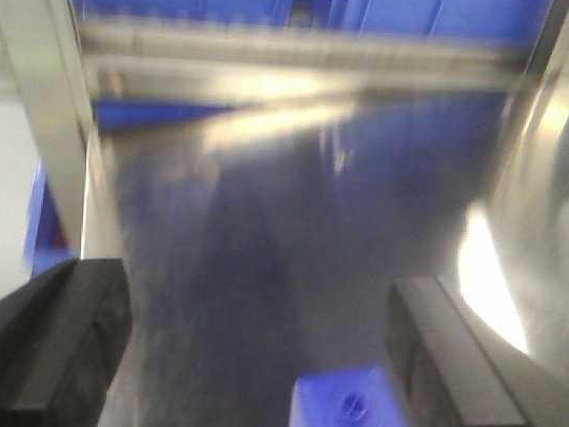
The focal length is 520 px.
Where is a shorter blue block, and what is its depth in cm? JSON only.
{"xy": [346, 411], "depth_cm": 25.0}
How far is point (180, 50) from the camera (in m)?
0.587
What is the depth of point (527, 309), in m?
0.398
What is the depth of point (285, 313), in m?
0.380
